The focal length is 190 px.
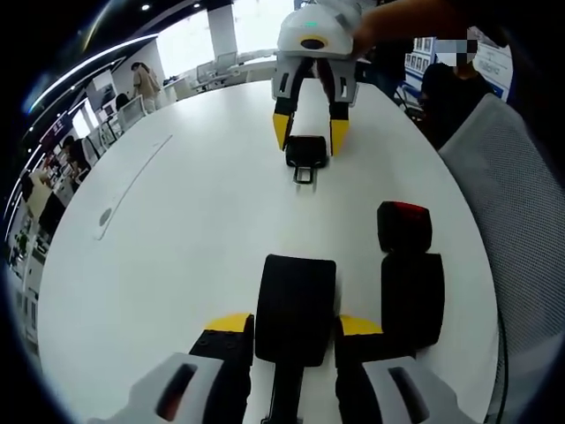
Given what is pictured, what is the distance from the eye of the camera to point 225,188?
210 mm

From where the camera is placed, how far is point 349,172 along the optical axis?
0.214m

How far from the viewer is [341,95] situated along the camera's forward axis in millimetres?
176

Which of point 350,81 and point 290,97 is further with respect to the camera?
point 290,97

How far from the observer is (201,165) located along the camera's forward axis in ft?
0.792

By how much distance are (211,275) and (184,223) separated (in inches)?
2.91

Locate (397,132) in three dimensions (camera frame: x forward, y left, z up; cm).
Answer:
(27.6, -19.4, 17.2)

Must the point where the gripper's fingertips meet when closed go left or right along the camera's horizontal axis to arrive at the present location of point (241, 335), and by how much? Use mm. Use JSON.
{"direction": "left", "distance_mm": 28}

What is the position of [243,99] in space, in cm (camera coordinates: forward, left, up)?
(41.0, 13.4, 34.3)

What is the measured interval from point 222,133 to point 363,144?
0.240 metres

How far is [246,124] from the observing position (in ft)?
0.997

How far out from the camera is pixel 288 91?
0.188m

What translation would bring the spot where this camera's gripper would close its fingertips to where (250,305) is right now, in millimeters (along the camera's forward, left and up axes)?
(21, 37, -4)

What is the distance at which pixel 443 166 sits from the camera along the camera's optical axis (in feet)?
0.740

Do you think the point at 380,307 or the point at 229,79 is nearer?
the point at 380,307

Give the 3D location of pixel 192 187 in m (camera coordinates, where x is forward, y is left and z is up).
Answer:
(0.216, 0.131, 0.050)

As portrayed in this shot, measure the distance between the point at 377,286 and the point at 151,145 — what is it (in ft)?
1.678

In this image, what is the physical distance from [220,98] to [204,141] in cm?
30.7

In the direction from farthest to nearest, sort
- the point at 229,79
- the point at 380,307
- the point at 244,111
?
the point at 229,79 → the point at 244,111 → the point at 380,307

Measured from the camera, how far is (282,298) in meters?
0.107

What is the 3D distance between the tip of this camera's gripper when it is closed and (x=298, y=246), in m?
0.064

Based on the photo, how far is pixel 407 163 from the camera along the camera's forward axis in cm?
22.5

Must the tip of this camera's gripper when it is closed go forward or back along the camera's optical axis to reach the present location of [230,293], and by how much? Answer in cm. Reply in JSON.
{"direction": "forward", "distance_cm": 2.7}

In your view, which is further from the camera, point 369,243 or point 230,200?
point 230,200

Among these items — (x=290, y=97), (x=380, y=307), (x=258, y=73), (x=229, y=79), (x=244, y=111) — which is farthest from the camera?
(x=229, y=79)

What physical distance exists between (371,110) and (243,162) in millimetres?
309

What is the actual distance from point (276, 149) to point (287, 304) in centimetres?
21.0
